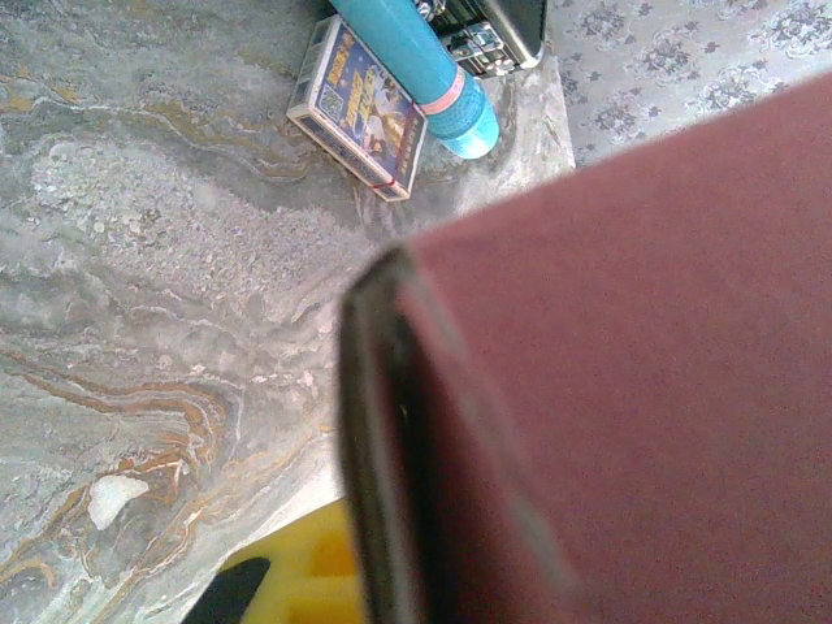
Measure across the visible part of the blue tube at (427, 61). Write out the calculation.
Actual size ~ 3.2 cm
Endpoints: (401, 82), (444, 49)
Size in the image = sqrt((444 - 401)**2 + (82 - 49)**2) = 54 px
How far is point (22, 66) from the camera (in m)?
0.168
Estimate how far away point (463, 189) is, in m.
0.404
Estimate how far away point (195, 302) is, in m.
0.220
